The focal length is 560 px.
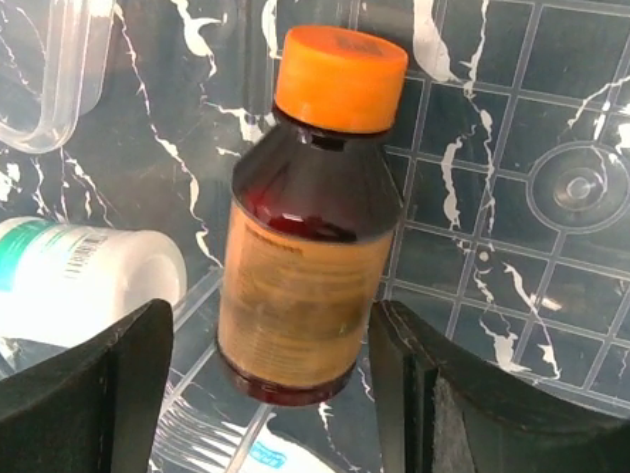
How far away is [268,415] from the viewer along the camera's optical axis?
0.739ft

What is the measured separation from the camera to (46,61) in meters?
0.188

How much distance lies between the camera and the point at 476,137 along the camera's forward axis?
152mm

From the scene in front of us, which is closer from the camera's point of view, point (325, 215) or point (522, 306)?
point (325, 215)

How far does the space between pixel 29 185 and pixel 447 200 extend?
0.163 m

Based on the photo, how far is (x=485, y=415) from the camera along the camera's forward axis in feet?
0.221

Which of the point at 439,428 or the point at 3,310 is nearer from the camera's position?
the point at 439,428

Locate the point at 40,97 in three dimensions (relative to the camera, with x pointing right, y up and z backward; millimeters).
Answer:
(-98, 50, -196)

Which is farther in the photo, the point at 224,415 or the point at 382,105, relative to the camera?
the point at 224,415

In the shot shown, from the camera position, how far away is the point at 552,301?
0.166m

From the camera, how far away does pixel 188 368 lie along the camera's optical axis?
238mm

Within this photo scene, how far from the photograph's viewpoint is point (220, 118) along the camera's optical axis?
0.176m

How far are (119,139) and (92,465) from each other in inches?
5.17

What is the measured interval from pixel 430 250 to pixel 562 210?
39 mm

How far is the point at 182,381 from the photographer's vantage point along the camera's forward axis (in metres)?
0.243

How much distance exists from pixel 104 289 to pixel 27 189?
0.078 m

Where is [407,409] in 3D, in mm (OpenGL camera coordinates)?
(17, -31, -100)
